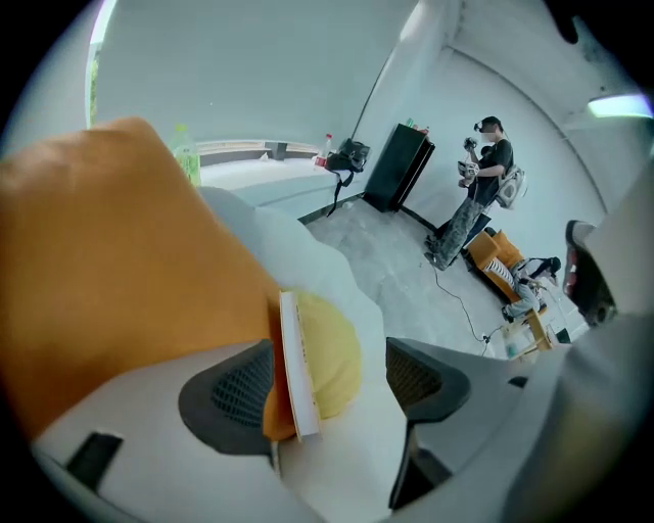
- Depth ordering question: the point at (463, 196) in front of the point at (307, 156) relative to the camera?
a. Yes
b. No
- b
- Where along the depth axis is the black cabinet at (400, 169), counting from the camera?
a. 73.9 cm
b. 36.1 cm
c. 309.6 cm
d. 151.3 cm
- d
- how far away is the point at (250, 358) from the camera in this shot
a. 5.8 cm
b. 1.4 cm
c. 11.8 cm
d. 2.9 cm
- a
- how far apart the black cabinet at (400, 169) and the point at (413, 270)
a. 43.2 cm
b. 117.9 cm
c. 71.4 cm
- b
